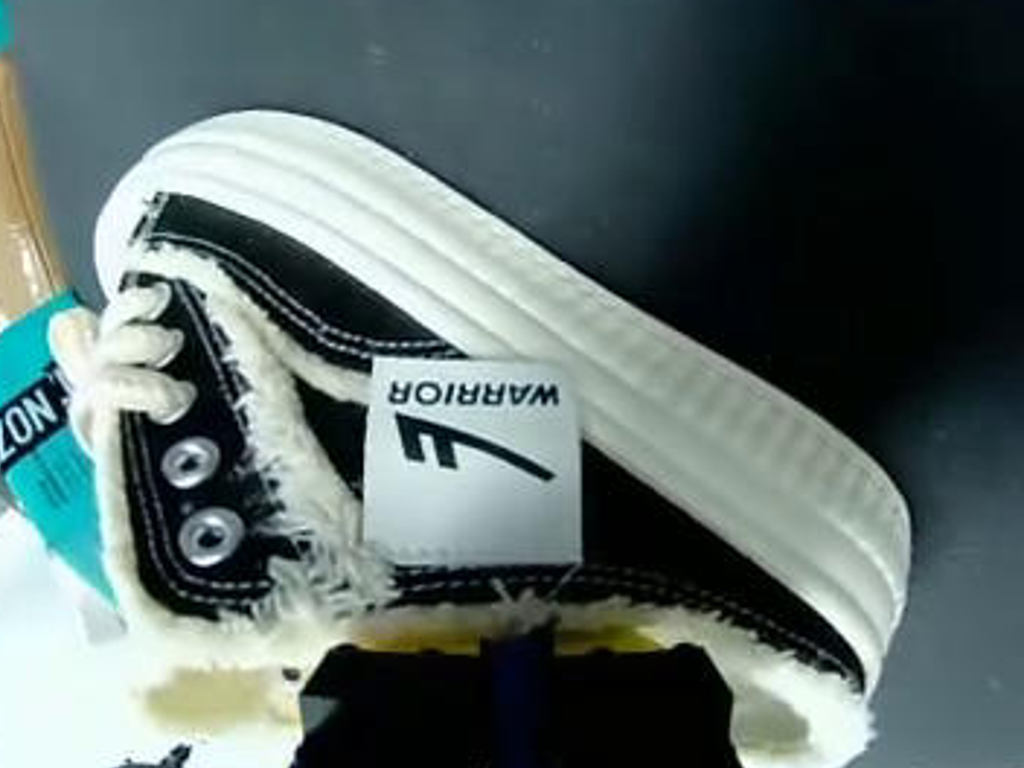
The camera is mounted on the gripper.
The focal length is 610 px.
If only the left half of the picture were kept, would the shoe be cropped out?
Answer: No
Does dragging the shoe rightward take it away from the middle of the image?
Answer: No
